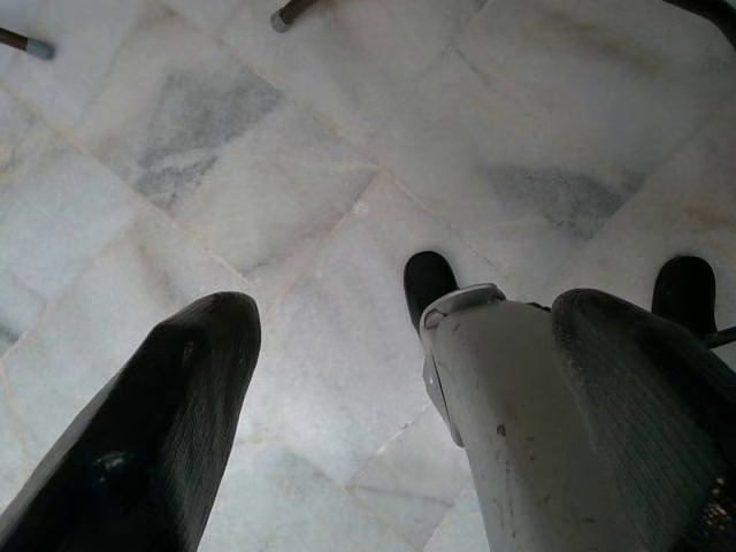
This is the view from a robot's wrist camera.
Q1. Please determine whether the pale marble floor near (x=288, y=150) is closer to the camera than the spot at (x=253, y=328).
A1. Nope

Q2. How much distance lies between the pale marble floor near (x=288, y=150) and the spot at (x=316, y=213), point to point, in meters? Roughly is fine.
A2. About 0.10 meters

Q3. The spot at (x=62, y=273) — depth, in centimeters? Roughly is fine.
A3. About 71 centimeters

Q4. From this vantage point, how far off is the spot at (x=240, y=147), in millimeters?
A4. About 678 millimeters

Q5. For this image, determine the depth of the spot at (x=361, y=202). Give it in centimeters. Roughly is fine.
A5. About 66 centimeters

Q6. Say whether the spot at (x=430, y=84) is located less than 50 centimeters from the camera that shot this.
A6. Nope

